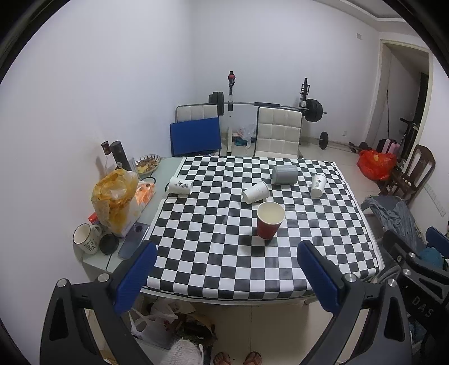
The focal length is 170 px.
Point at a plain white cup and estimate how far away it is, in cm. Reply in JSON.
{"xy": [259, 191], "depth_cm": 63.4}
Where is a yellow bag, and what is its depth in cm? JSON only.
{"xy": [116, 205], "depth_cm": 43.3}
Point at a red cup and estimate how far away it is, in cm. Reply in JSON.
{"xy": [270, 212], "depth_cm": 50.8}
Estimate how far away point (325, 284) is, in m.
0.069
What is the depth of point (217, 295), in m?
0.416
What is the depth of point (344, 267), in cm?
43.0
